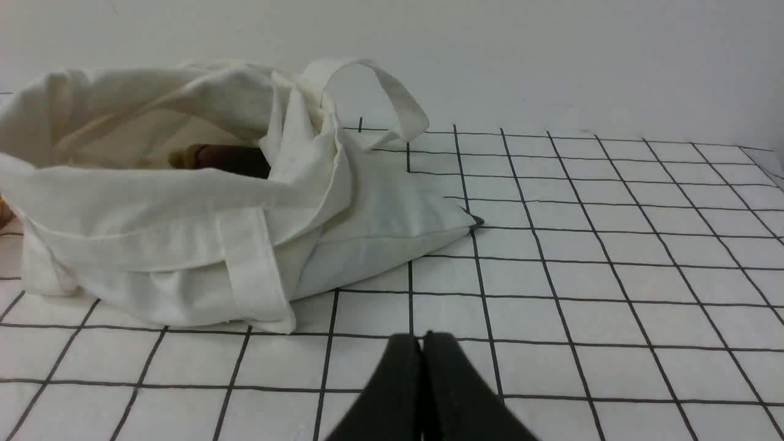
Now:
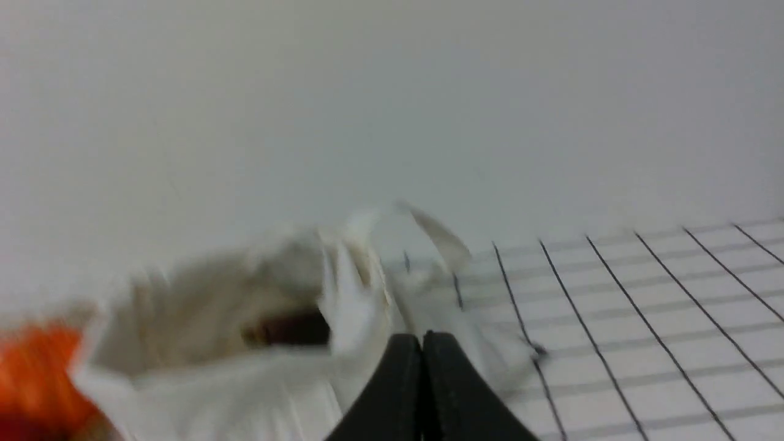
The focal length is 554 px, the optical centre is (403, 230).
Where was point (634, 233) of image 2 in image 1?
[594, 135]
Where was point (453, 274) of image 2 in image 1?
[407, 142]
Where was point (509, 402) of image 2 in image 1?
[440, 266]
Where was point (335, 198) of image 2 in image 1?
[294, 40]
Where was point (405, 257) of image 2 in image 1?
[360, 121]
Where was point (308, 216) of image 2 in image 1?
[261, 55]
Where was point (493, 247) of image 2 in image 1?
[453, 127]
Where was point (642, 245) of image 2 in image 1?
[599, 148]
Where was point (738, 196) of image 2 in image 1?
[702, 114]
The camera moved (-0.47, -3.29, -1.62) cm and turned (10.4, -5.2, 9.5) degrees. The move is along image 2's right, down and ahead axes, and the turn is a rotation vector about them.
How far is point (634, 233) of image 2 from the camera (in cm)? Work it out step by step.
In image 1: (594, 135)
Lens distortion: small
With the camera's turn undone = (594, 135) rotated by (-10.4, 5.2, -9.5) degrees = (637, 200)
Parallax in y = 200 − 233 = -33 px
Pixels from centre = 200 − 230 = -30 px
Depth = (focal length × move down − pixels from centre × move ahead) / parallax = (554 × (-3.29) − (-30) × (-1.62)) / (-33) = (-1822.66 − 48.6) / (-33) = -1871.26 / (-33) = 56.7 cm
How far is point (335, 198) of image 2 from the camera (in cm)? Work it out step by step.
In image 1: (294, 40)
Lens distortion: small
With the camera's turn undone = (294, 40) rotated by (-10.4, 5.2, -9.5) degrees = (329, 164)
Parallax in y = 164 − 198 = -34 px
Pixels from centre = 164 − 230 = -66 px
Depth = (focal length × move down − pixels from centre × move ahead) / parallax = (554 × (-3.29) − (-66) × (-1.62)) / (-34) = (-1822.66 − 106.92) / (-34) = -1929.58 / (-34) = 56.8 cm
